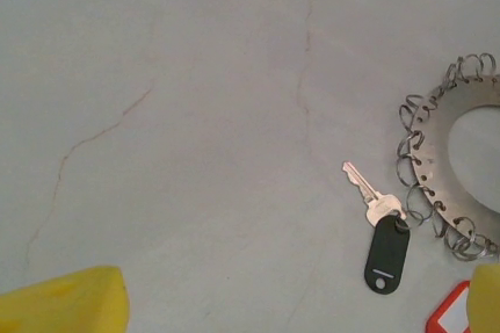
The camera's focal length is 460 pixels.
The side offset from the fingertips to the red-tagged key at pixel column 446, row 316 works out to 0.09 m right.
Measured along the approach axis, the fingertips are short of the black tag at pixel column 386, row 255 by 0.15 m.
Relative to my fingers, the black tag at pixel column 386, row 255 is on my right.
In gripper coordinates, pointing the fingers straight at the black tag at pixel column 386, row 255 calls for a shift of 0.06 m right and 0.12 m down.
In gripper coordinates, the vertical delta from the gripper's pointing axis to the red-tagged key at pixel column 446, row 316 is 0.15 m down.
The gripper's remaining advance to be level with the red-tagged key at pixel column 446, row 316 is 0.12 m.
